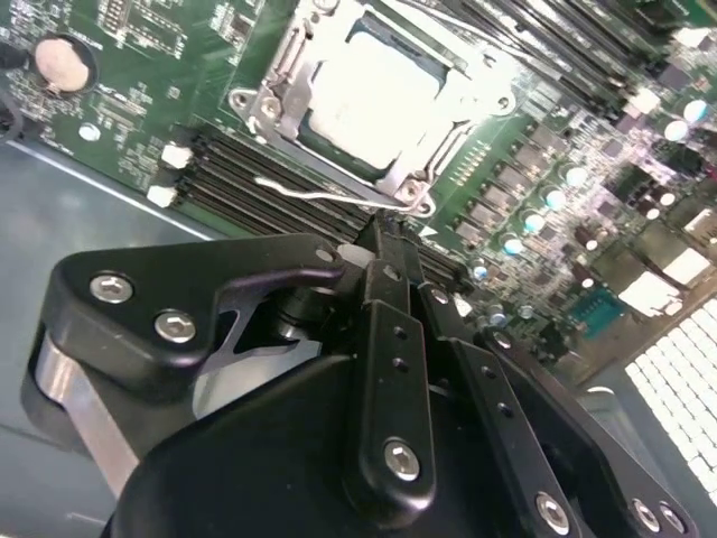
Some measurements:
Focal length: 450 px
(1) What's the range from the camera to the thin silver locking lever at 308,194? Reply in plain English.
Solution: 0.204 metres from the camera.
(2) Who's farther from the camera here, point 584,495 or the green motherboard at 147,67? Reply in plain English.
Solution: The green motherboard at 147,67 is farther.
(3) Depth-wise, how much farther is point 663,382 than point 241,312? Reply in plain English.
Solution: 0.098 metres more distance.
